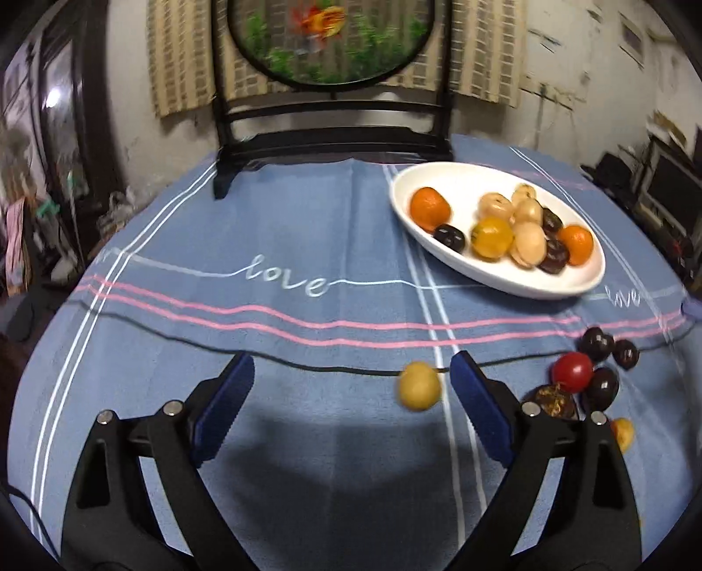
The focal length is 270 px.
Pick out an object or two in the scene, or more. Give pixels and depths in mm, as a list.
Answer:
- red tomato (571, 371): 123 mm
- white oval plate (566, 281): 201 mm
- black stand (329, 145): 377 mm
- blue tablecloth (263, 307): 187 mm
- small yellow fruit (418, 387): 129 mm

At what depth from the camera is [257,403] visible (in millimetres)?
137

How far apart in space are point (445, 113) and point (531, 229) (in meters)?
0.25

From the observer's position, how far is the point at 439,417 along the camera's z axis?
0.442ft

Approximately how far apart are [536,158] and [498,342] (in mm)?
521

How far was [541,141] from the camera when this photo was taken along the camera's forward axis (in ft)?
2.84

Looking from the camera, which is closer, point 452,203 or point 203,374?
point 203,374

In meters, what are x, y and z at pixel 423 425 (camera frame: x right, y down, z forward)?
(0.041, 0.083, 0.132)

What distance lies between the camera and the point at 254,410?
0.13 metres

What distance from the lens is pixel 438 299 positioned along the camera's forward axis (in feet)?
0.66

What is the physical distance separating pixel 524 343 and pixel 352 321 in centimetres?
13.0

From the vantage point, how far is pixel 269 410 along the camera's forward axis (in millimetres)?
135

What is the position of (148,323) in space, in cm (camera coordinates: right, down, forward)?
(-15.9, 3.5, 16.6)

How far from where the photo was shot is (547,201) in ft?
0.94

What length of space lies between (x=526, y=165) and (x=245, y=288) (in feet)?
1.73

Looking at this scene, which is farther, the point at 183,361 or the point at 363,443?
the point at 183,361

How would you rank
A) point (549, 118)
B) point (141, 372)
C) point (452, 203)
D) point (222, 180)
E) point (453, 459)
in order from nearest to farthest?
point (453, 459) < point (141, 372) < point (452, 203) < point (222, 180) < point (549, 118)

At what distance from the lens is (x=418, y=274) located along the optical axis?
21.8 cm
